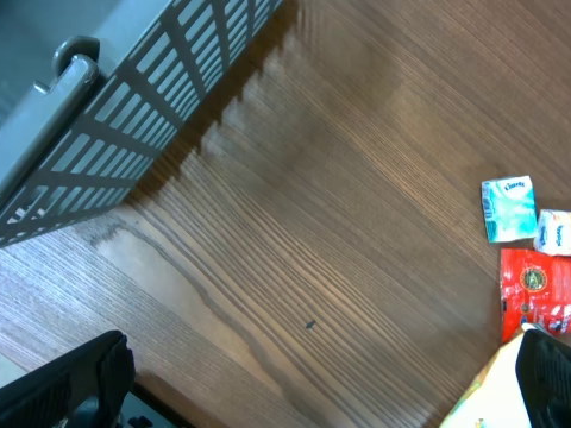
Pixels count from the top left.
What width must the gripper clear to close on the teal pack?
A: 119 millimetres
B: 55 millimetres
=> B
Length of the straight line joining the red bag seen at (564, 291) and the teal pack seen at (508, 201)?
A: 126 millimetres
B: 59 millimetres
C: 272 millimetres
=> A
